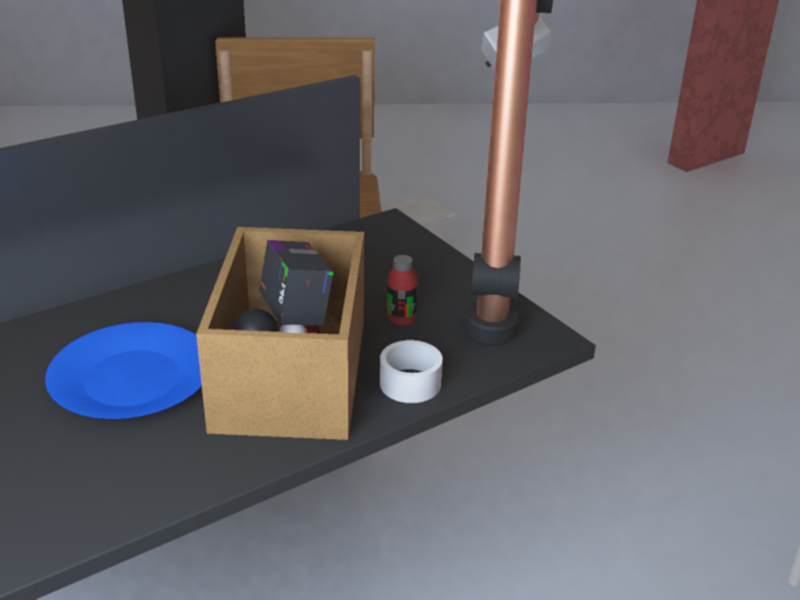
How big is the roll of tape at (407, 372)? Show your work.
Real span ~ 9.0 cm
Opposite edges: (380, 372), (441, 372)
Span in the image = 441 - 380 = 61 px
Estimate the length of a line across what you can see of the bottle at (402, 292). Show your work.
Real span ~ 11.8 cm
Opposite edges: (402, 255), (402, 324)
Span in the image = 324 - 255 = 69 px
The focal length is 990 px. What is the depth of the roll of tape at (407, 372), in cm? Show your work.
Depth = focal length * real span / span in the image = 990 * 9.0 / 61 = 146.1 cm
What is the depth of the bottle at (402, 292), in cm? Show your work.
Depth = focal length * real span / span in the image = 990 * 11.8 / 69 = 169.3 cm
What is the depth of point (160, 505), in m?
1.27
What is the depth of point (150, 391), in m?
1.47
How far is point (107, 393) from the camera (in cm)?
145.9
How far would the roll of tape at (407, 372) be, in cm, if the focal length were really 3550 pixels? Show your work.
Depth = focal length * real span / span in the image = 3550 * 9.0 / 61 = 523.8 cm
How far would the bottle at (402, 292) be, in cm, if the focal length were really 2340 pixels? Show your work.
Depth = focal length * real span / span in the image = 2340 * 11.8 / 69 = 400.2 cm
